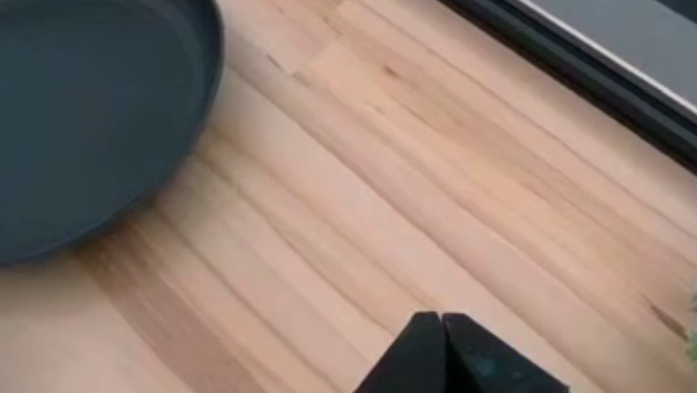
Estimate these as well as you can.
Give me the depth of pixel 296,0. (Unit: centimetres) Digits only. 43.5
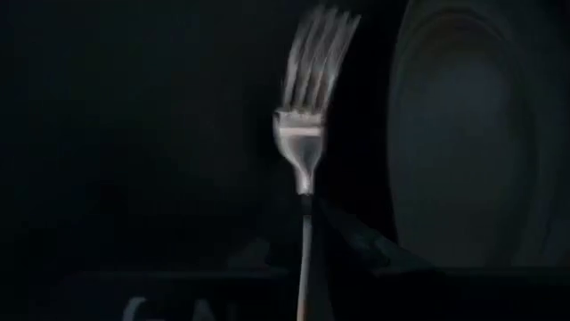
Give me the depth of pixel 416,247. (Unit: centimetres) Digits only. 18.2
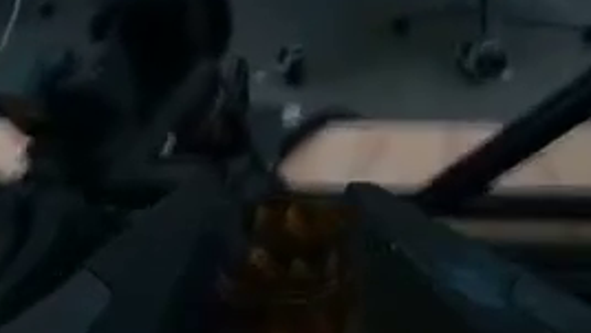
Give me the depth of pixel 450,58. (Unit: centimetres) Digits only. 246.5
